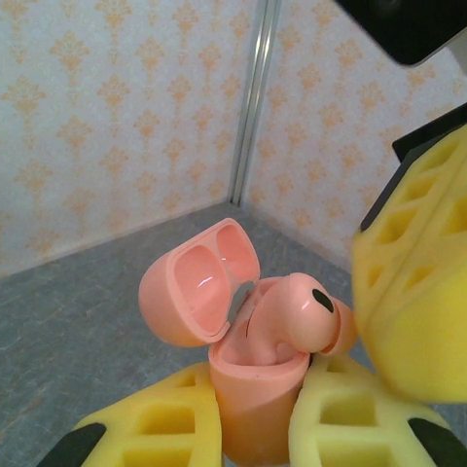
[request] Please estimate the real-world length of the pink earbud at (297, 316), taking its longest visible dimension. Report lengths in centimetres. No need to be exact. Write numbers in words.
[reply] Two centimetres.
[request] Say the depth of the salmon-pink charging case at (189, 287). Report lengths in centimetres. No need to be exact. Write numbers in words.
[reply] Nine centimetres.
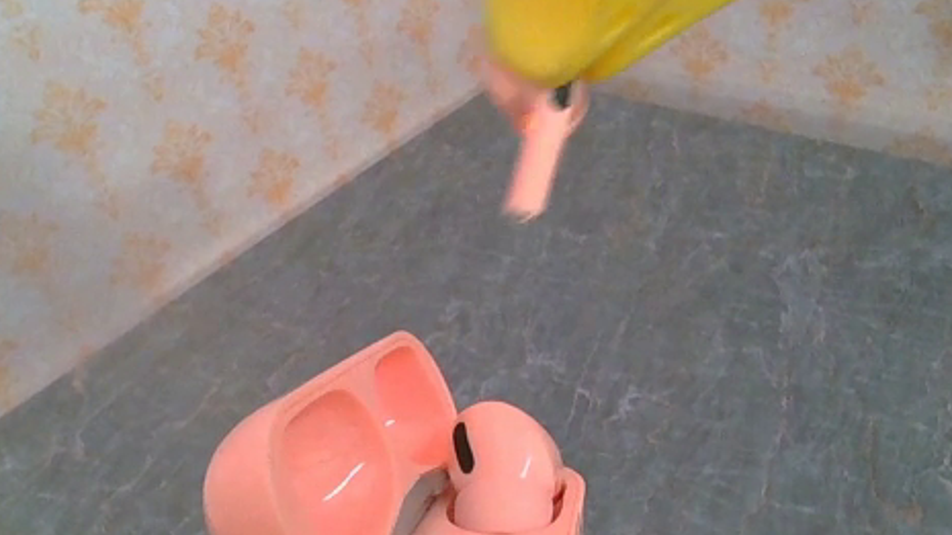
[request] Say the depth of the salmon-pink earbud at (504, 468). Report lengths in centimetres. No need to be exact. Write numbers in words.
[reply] Ten centimetres.
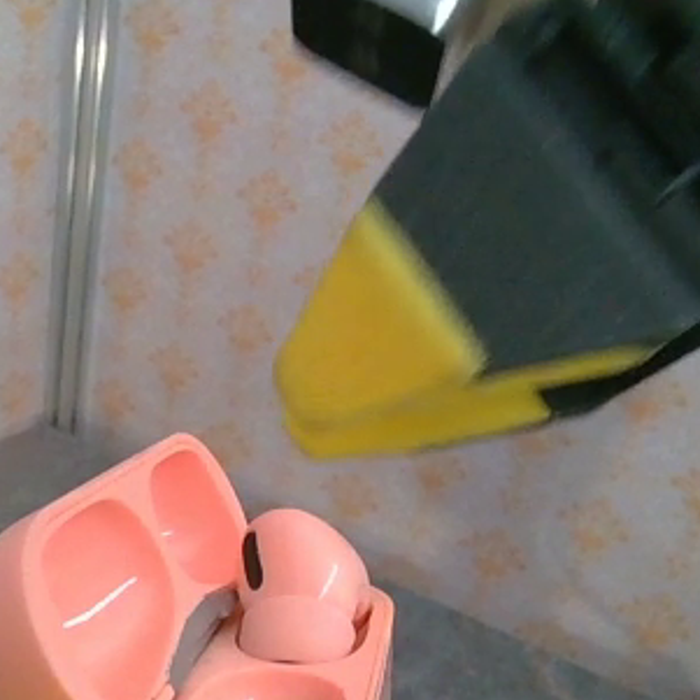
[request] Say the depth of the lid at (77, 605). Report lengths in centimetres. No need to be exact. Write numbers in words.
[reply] Nine centimetres.
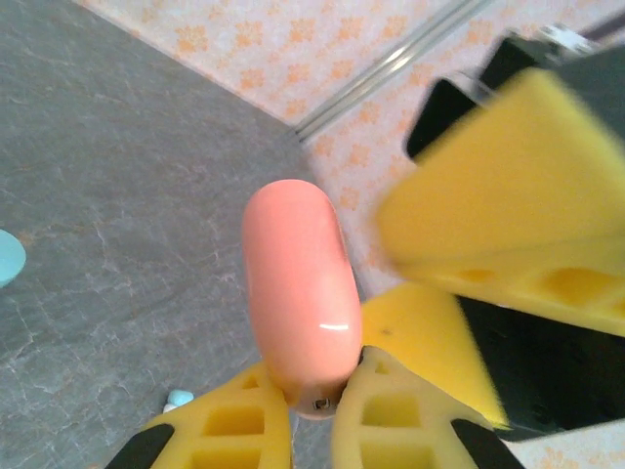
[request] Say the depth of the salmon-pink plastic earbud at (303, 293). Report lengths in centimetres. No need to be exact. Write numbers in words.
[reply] Eight centimetres.
